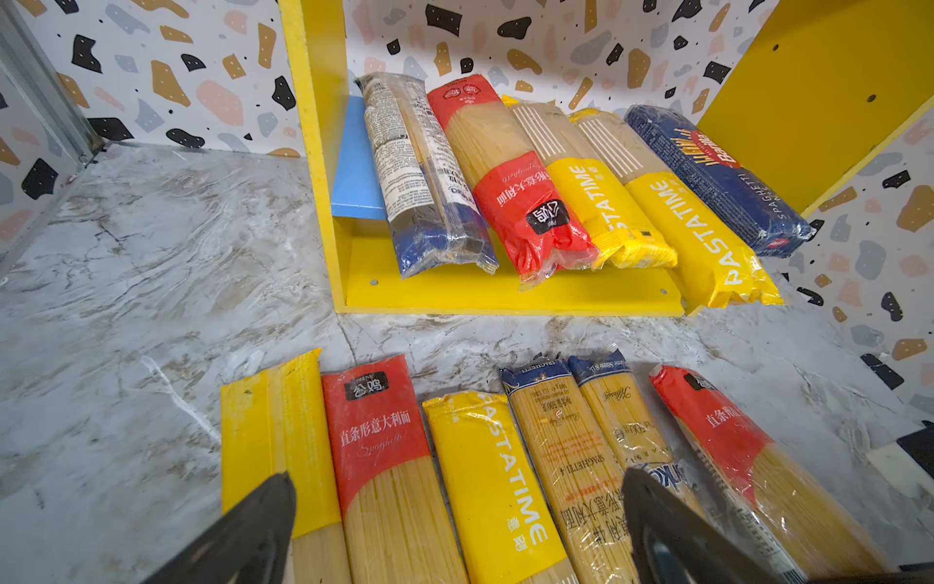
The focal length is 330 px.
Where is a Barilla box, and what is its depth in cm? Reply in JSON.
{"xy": [760, 217], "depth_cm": 32.3}
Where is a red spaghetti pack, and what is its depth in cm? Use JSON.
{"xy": [536, 226], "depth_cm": 25.8}
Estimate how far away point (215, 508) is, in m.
0.261
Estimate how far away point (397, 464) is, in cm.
27.5
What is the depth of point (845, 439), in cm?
41.4
